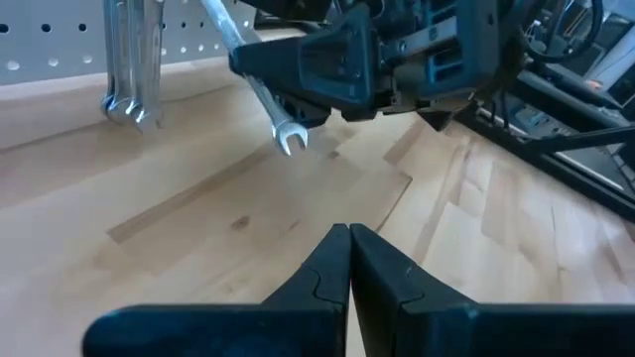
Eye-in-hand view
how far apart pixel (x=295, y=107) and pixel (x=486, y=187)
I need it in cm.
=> I get 31.1 cm.
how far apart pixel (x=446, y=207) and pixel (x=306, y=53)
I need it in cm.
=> I get 23.9 cm.
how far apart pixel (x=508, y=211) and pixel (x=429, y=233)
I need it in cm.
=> I get 15.8 cm.
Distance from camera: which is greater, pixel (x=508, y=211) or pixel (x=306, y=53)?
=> I think pixel (x=508, y=211).
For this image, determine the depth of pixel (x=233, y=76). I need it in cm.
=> Somewhere near 39.3 cm.
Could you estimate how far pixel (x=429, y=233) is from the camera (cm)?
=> 29.8 cm.
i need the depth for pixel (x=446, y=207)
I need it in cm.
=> About 34.4 cm from the camera.
